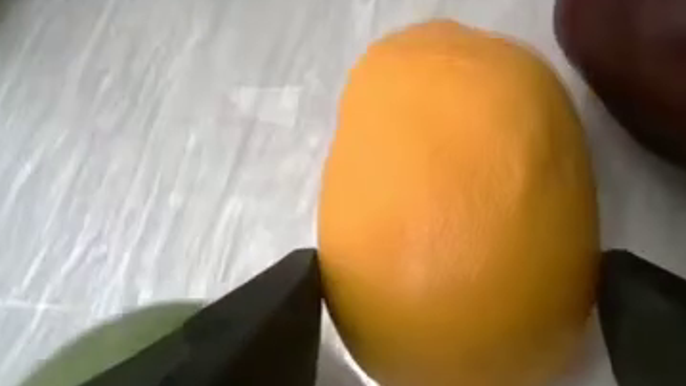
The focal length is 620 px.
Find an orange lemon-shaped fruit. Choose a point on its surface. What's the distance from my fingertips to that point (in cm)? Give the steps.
Where the fingertips would meet: at (460, 282), depth ≈ 11.0 cm
Orange lemon-shaped fruit: at (453, 224), depth ≈ 9.3 cm
Forward = object depth - fingertip depth = 9.3 - 11.0 = -1.7 cm
Right of the fingertips ≈ -0.3 cm
Down from the fingertips ≈ -1.2 cm
Straight-line distance = √(forward² + right² + down²) = √((-1.7)² + (-0.3)² + (-1.2)²) = 2.1 cm
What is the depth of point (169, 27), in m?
0.18
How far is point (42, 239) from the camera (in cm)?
16.5
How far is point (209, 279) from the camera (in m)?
0.15
